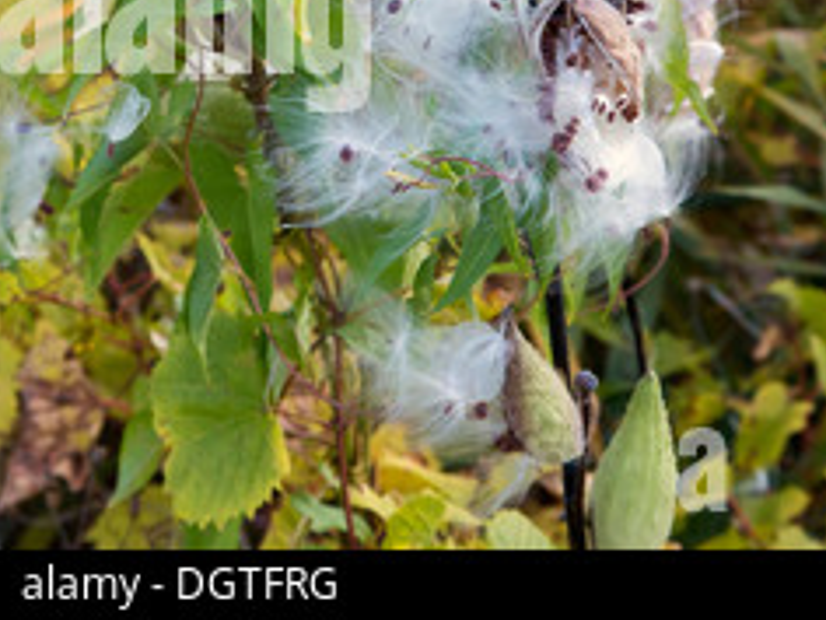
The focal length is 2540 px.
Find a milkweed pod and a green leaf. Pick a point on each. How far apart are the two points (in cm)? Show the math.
Milkweed pod: pixel (638, 478), depth: about 105.9 cm
Green leaf: pixel (218, 425), depth: about 112.1 cm
Difference across the image: about 17.5 cm
Depth difference = 112.1 - 105.9 = 6.2 cm
Total distance = sqrt(difference across the image^2 + depth difference^2) = sqrt(17.5^2 + 6.2^2) = 18.6 cm
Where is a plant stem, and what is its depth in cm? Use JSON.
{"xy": [565, 373], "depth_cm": 111.3}
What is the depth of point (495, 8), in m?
1.025
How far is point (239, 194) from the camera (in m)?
1.078
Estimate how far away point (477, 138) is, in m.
1.015
